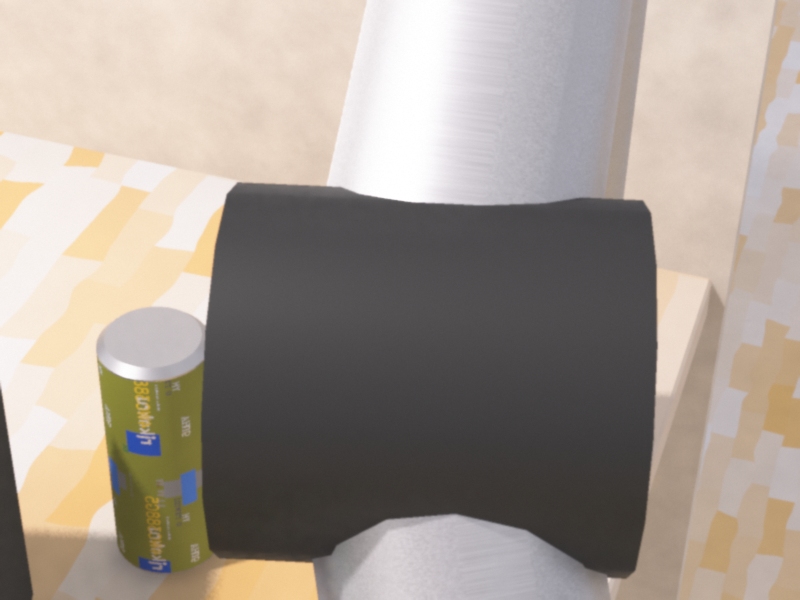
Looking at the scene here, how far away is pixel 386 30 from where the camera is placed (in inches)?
15.80

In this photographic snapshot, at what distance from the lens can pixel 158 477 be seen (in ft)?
2.792

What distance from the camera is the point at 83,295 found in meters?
1.073

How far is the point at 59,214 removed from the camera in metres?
1.138

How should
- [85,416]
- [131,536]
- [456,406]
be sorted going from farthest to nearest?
[85,416] → [131,536] → [456,406]

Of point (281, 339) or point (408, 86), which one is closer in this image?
point (281, 339)

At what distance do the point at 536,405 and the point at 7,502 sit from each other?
52.3 cm

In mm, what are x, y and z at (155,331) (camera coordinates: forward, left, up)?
(835, 113, -15)

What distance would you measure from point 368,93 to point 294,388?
3.13 inches

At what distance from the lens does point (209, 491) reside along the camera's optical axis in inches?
14.02

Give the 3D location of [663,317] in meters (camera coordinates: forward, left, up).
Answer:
(1.067, -0.156, -0.010)

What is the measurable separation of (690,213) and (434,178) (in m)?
0.719

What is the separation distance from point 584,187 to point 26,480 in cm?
61.8

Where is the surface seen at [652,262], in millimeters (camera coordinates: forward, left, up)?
(356, -50, 7)

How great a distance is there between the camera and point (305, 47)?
1.093 meters

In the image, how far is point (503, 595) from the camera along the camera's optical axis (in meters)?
0.357

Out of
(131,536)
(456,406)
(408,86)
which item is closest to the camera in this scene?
(456,406)

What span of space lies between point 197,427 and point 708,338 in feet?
1.322

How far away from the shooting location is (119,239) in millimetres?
1118

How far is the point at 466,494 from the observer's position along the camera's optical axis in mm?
354

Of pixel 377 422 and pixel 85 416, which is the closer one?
pixel 377 422

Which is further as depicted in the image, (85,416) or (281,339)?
(85,416)

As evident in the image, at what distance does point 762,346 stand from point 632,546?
1885 millimetres
